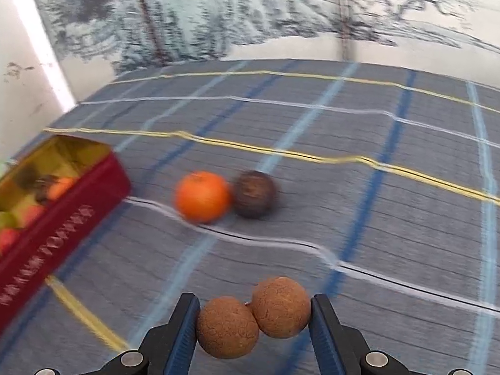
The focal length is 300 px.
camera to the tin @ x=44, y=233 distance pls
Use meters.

0.216 meters.

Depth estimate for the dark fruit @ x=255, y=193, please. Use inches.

8.7 inches.

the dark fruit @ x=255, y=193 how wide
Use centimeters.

3.6 centimeters.

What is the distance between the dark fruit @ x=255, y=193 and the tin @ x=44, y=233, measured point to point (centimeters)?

18.3 centimeters.

